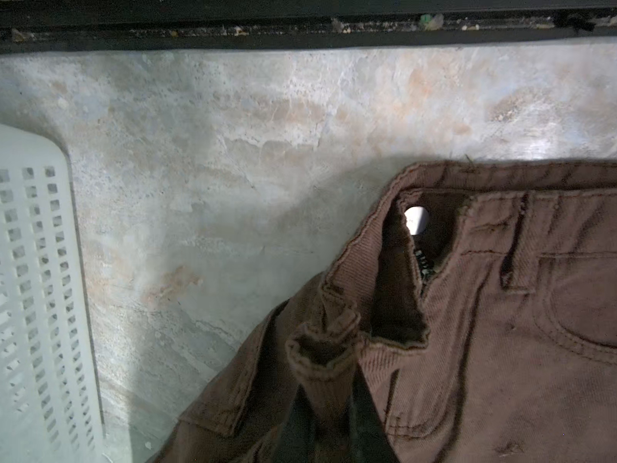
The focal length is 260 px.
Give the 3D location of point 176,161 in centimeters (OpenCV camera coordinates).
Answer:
(-9.0, -4.5, 18.5)

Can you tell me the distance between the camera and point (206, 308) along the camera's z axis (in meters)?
0.211

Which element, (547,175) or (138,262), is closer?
(547,175)

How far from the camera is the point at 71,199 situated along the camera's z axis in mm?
204

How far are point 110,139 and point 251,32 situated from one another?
120 mm

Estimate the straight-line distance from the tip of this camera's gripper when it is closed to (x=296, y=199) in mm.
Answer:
104

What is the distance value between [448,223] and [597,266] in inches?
3.29

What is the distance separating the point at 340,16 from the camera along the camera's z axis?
15.7 cm

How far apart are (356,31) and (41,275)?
254mm

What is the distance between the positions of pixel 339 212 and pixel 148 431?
274 millimetres

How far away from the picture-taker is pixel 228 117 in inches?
6.65

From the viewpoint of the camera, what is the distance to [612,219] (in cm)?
12.3

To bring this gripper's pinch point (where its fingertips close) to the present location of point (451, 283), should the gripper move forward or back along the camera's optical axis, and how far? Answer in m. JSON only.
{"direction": "forward", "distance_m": 0.047}

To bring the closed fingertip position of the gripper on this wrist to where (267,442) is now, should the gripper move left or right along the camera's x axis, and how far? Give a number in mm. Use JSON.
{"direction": "left", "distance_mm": 24}

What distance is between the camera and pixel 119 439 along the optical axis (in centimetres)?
27.5

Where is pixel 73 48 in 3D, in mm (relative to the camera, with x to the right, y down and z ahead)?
(-157, -116, 187)

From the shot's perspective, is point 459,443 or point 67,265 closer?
point 459,443

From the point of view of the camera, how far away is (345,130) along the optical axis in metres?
0.154

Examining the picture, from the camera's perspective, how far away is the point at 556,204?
12.5 centimetres

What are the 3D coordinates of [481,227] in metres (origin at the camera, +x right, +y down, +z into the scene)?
(0.095, -0.002, 0.134)

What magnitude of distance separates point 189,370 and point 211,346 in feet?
0.113

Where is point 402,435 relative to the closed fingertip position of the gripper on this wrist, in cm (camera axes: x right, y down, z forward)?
(5.7, 7.9, 7.6)

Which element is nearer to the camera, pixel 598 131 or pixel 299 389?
pixel 299 389

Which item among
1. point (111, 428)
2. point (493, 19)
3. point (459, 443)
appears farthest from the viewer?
point (111, 428)

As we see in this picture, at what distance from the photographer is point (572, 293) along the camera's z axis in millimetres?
135

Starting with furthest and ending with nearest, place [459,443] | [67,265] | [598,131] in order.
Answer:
[67,265] → [459,443] → [598,131]

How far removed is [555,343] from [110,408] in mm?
369
